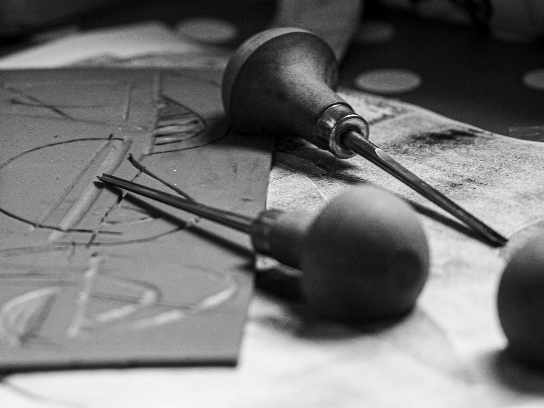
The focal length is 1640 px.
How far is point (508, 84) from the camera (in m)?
0.67
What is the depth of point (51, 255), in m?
0.53
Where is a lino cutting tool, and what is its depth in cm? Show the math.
Pixel: (333, 249)
Edges: (98, 177), (425, 275)
Span in pixels = sqrt((425 - 98)^2 + (275 - 177)^2) = 341 px
Real span: about 10.0 cm
Distance = focal length * real span / span in pixels = 1640 * 10.0 / 341 = 48.1 cm
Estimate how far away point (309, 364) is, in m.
0.48
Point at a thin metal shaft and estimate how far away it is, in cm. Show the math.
Pixel: (419, 185)
Edges: (343, 135), (505, 243)
Span in pixels = sqrt((505 - 343)^2 + (243 - 135)^2) = 195 px
Real span: about 6.6 cm
Distance = focal length * real span / span in pixels = 1640 * 6.6 / 195 = 55.5 cm
